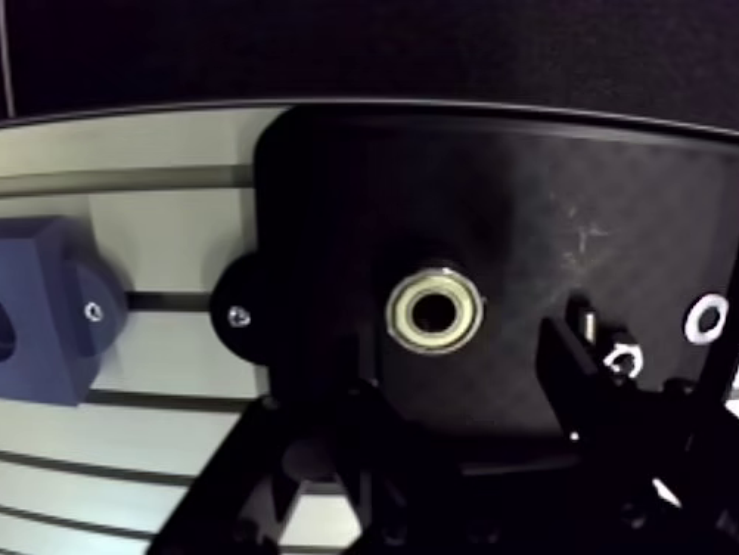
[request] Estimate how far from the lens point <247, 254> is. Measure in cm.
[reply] The depth of point <247, 254> is 20.5 cm.
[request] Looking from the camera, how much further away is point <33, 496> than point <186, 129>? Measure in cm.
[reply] Point <33, 496> sits deeper in the scene than point <186, 129>, by 8.2 cm.
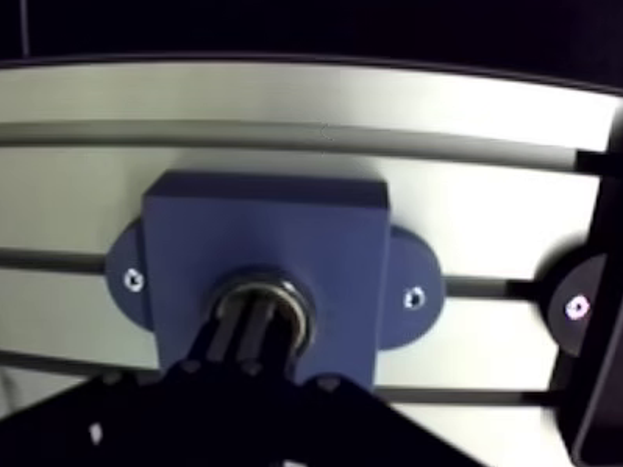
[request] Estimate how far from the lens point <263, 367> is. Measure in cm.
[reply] The depth of point <263, 367> is 13.5 cm.
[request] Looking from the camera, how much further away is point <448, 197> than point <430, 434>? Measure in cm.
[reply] Point <448, 197> sits deeper in the scene than point <430, 434>, by 8.7 cm.
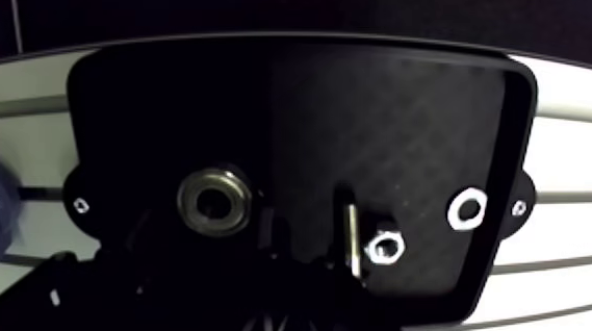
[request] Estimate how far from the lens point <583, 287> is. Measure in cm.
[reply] The depth of point <583, 287> is 22.5 cm.
